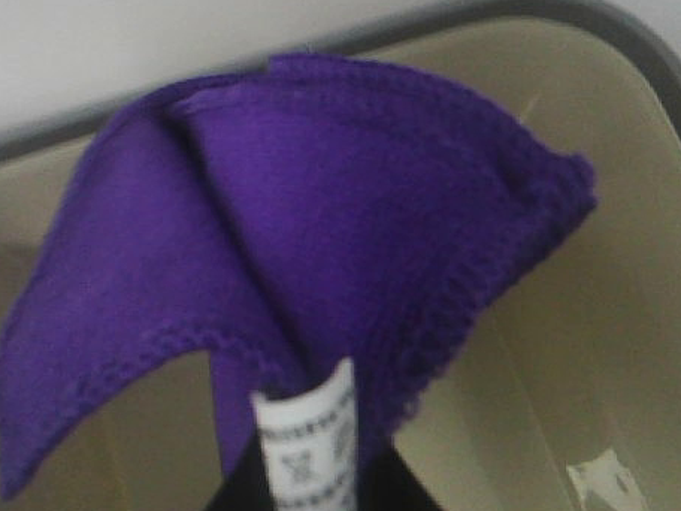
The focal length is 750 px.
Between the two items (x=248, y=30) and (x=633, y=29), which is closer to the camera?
(x=633, y=29)

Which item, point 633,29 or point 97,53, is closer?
point 633,29

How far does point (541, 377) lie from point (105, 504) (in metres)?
0.230

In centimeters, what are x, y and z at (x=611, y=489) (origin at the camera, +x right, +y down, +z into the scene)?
(13.4, 11.6, 37.9)

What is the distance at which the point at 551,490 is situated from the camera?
39.2cm

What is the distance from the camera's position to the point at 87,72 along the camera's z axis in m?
0.419

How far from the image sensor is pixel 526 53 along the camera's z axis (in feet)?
1.012

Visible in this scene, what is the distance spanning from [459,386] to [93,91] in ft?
0.875

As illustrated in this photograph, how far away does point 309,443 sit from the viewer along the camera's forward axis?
0.081m

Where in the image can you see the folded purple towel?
[306, 248]

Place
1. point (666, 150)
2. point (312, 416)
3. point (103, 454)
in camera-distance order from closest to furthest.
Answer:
point (312, 416) → point (666, 150) → point (103, 454)

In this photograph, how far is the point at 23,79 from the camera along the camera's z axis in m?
0.411

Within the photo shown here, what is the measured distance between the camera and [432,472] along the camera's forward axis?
15.34 inches

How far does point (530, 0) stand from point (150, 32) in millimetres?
213

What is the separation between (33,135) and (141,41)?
142mm

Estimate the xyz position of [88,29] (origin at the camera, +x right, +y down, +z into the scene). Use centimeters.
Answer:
(-13.4, -12.1, 39.7)

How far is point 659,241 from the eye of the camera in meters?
0.299

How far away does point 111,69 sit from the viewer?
1.386 feet
